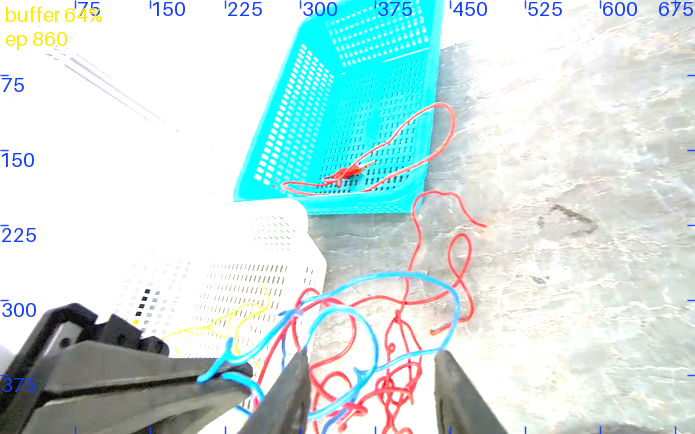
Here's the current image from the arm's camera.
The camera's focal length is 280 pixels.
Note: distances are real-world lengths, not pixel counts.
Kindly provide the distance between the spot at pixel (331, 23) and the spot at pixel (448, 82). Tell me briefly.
Best guess: 22.6 centimeters.
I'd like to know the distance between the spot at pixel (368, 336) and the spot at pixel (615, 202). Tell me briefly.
Straight line: 28.2 centimeters.
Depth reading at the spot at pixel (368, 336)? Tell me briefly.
Close to 32.4 centimeters.
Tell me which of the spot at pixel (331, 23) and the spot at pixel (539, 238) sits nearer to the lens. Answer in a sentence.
The spot at pixel (539, 238) is in front.
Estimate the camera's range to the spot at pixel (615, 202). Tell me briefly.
About 24.6 centimeters.
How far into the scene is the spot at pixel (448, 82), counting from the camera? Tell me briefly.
About 40.3 centimeters from the camera.
